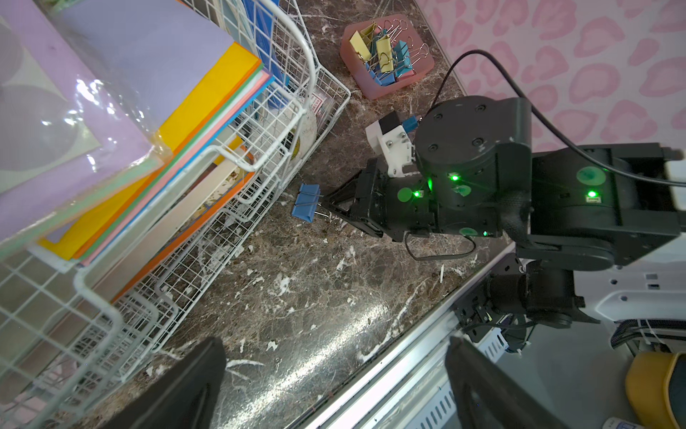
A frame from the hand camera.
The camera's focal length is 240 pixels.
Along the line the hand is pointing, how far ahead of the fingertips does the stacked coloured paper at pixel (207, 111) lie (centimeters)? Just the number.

9.3

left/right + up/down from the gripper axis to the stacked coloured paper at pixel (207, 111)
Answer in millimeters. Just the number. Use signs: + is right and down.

[-77, -74]

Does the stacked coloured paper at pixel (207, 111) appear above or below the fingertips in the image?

above

